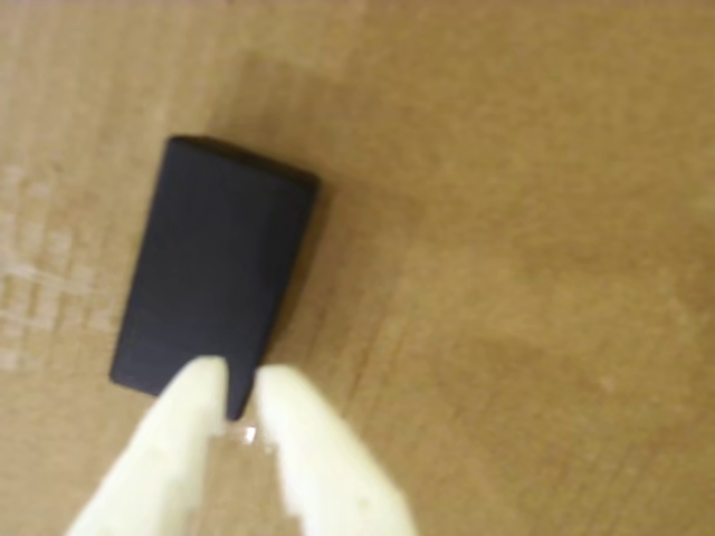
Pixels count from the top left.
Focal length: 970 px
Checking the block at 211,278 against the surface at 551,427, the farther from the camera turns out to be the surface at 551,427.
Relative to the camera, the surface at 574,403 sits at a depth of 6.2 inches.
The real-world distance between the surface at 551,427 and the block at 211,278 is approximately 2.5 inches.
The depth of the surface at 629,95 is 5.4 inches.
